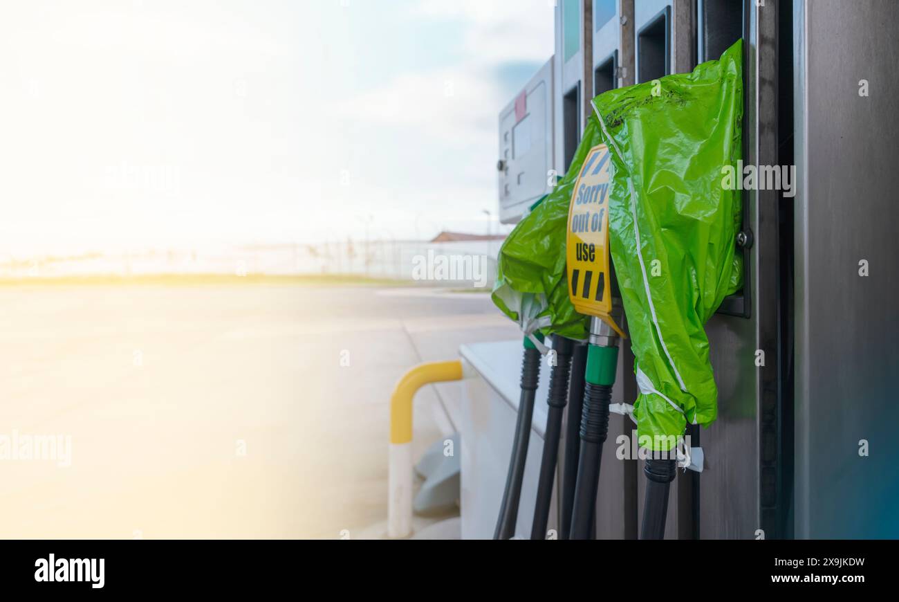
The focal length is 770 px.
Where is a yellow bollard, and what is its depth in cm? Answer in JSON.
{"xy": [405, 439], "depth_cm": 201.0}
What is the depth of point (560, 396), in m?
1.068
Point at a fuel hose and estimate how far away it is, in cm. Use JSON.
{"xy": [518, 443], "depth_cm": 119.8}
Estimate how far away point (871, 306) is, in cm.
83.0
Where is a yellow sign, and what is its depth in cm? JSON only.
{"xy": [590, 239], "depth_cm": 91.4}
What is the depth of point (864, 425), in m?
0.838
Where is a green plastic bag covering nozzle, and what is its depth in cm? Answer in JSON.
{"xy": [676, 231], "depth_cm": 81.7}
